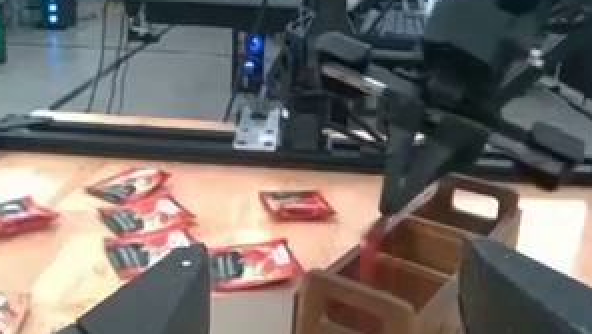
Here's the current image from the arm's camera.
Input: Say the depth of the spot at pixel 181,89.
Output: Approximately 398.4 cm
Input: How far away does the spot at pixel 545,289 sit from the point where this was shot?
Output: Approximately 8.5 cm
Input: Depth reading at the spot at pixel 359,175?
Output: Approximately 75.2 cm
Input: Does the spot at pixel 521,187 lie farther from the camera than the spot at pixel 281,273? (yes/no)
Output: Yes
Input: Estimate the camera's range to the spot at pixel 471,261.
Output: Approximately 10.1 cm
